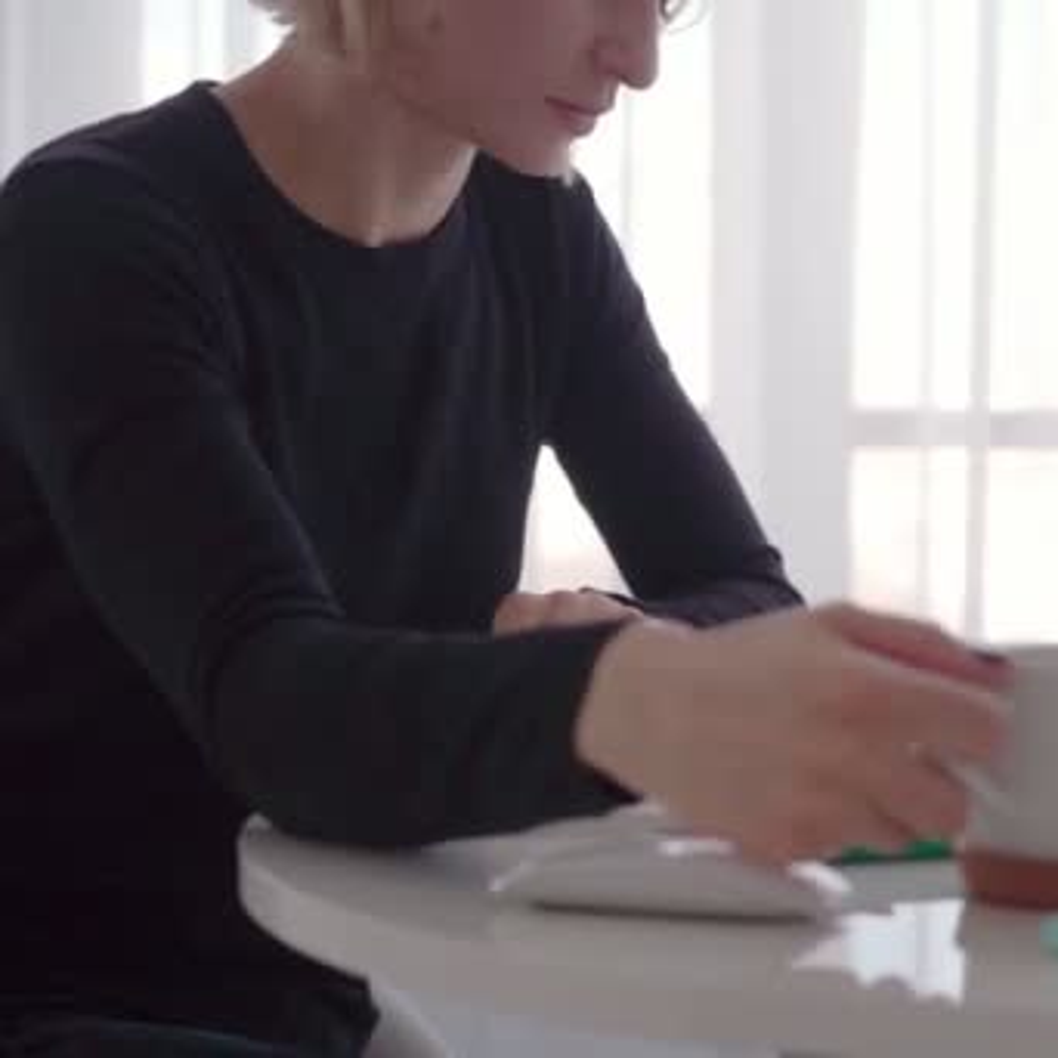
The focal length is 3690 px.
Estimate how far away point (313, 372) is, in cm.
158.6
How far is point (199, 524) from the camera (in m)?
1.280
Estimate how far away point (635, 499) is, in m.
1.774
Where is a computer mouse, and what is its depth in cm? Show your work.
Location: (672, 883)
Edges: (499, 877), (849, 889)
Size in pixels = √((849 - 499)² + (889 - 877)²) = 350 px
Real size ≈ 10.9 cm
Distance from the camera = focal length · real size / size in pixels = 3690 · 10.9 / 350 = 114.9 cm
